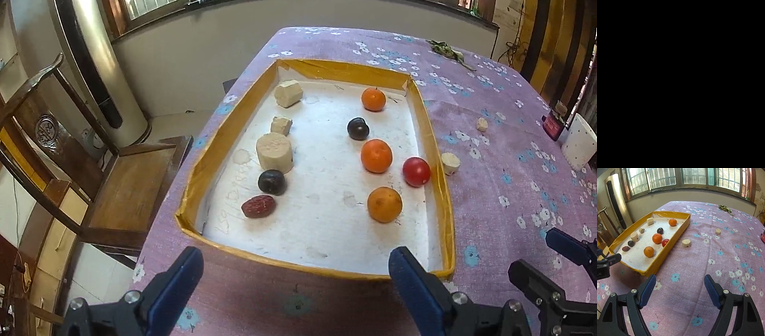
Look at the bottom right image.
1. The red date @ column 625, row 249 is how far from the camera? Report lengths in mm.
242
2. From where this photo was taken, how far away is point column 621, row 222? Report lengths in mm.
1361
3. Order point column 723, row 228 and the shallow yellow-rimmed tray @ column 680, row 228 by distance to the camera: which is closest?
shallow yellow-rimmed tray @ column 680, row 228
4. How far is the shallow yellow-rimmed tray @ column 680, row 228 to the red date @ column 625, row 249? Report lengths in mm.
210
